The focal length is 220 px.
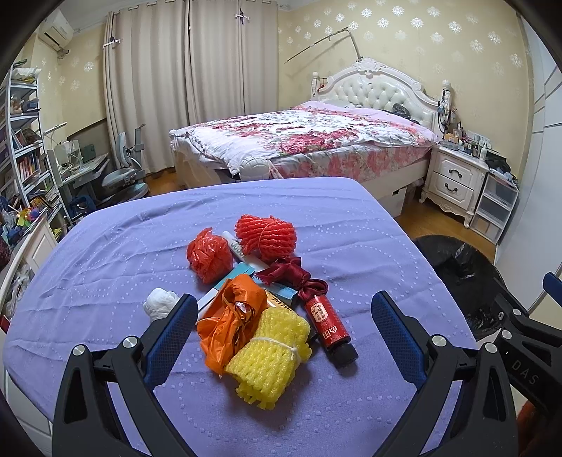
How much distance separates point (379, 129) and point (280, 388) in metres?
1.459

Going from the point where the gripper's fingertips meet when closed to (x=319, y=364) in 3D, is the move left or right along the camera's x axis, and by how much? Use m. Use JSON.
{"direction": "right", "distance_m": 0.031}

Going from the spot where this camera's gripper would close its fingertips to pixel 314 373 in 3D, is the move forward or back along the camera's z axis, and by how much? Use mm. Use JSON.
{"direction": "forward", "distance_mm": 24}

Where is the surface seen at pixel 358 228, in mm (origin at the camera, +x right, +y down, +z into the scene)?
(113, -12, 315)

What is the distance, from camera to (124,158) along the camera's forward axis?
158.9 centimetres

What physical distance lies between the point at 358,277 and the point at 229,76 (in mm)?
3124

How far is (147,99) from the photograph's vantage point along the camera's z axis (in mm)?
1848

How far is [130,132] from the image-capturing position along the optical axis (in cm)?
191.8

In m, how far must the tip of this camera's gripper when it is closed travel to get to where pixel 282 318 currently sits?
0.030

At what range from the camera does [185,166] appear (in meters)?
1.718

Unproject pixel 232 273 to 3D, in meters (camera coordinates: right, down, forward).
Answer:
(-0.059, 0.043, 0.240)

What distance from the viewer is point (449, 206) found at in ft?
4.676

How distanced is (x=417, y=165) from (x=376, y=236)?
1.487 metres

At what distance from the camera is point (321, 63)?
7.430 feet

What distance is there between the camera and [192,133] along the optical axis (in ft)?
3.959

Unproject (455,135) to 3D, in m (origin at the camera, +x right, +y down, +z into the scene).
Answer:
(1.552, -0.907, 1.321)

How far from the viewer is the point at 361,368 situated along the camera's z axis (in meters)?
0.153

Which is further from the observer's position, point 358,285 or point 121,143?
point 121,143

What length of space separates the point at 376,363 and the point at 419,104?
2.335 meters

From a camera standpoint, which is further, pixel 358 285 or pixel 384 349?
pixel 358 285

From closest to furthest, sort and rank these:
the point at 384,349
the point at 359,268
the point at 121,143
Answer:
the point at 384,349 < the point at 359,268 < the point at 121,143

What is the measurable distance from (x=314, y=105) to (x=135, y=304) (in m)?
2.607

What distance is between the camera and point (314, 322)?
0.601 ft

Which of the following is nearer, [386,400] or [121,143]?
[386,400]

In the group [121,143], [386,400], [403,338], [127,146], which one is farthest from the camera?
[127,146]

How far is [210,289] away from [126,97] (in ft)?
9.446

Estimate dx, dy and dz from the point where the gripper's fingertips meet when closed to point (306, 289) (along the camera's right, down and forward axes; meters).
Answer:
(0.023, 0.019, 0.081)
